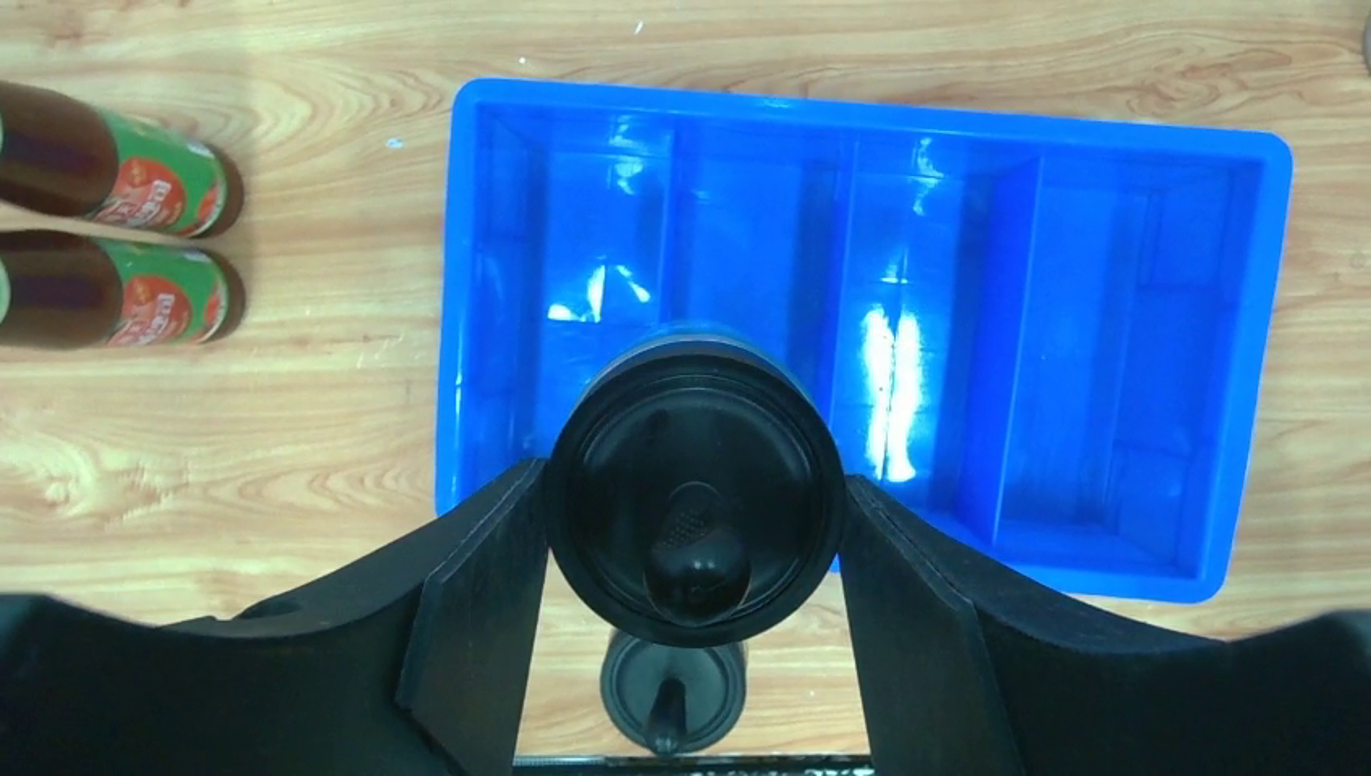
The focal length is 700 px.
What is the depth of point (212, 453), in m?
0.401
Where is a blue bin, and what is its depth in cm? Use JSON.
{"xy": [996, 274], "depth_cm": 34.8}
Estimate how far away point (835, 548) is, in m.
0.140
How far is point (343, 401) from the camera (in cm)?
39.4
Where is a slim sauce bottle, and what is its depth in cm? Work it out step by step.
Pixel: (97, 165)
Edges: (97, 220), (129, 119)
Size in pixels = sqrt((129 - 97)^2 + (220 - 119)^2) = 106 px
Real size ≈ 4.8 cm
Distance from the camera = focal length * real size / size in pixels = 700 * 4.8 / 106 = 31.7 cm
